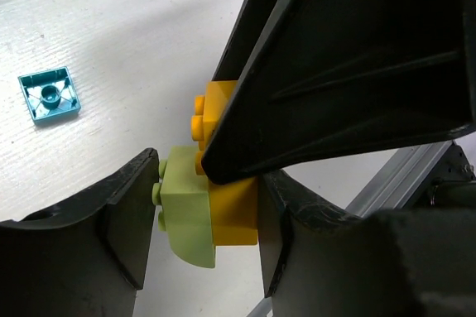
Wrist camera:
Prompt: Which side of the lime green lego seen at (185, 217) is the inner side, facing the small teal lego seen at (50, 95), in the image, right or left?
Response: left

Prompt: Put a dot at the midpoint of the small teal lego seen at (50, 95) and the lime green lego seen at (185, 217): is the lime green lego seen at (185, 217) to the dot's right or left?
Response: right

